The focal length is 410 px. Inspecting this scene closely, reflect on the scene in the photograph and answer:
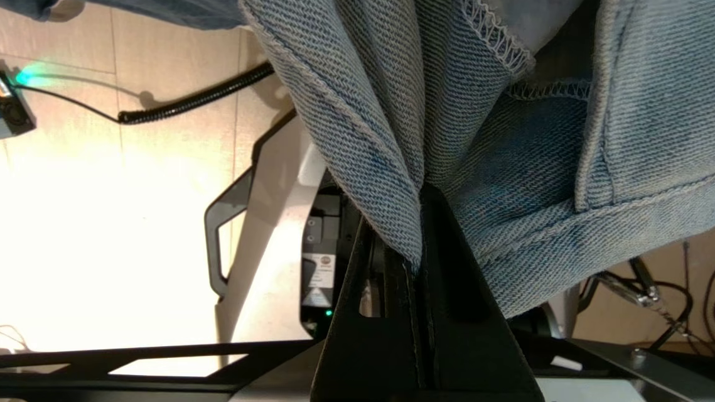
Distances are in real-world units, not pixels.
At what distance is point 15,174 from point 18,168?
1.7 centimetres

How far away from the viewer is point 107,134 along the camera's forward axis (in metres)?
0.78

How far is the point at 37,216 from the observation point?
0.85m

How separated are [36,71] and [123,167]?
207 mm

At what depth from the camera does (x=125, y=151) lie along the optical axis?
79.7 centimetres

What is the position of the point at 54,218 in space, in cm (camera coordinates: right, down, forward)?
(-62.2, 3.7, 85.1)

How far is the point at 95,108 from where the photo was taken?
76.2 cm

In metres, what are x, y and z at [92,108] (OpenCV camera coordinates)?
(-0.485, -0.168, 0.760)

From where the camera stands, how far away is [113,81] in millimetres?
747

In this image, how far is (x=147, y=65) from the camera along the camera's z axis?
0.74 meters

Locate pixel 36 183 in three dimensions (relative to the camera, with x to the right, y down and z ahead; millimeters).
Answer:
(-637, -35, 824)

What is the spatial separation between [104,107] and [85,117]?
41mm

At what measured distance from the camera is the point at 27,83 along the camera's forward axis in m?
0.73

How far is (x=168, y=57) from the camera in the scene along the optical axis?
717 millimetres

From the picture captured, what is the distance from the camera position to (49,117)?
762 mm
